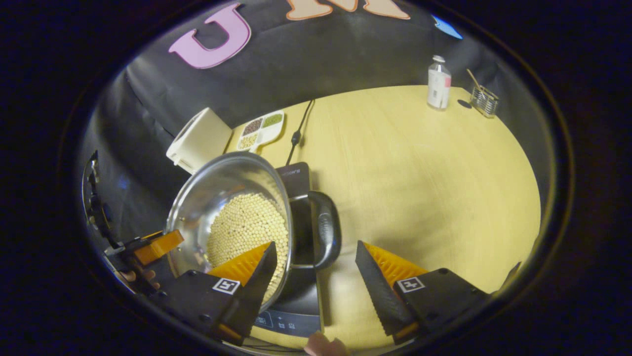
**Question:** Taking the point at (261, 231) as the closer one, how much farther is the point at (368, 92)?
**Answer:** Roughly 20.6 cm farther from the camera.

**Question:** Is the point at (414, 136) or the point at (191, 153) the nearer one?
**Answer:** The point at (414, 136) sits closer.

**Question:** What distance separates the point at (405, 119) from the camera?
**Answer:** I'd estimate 31.9 cm.

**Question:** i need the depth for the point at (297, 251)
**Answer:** About 19.5 cm.

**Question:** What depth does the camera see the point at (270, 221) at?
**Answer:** About 21.8 cm from the camera.

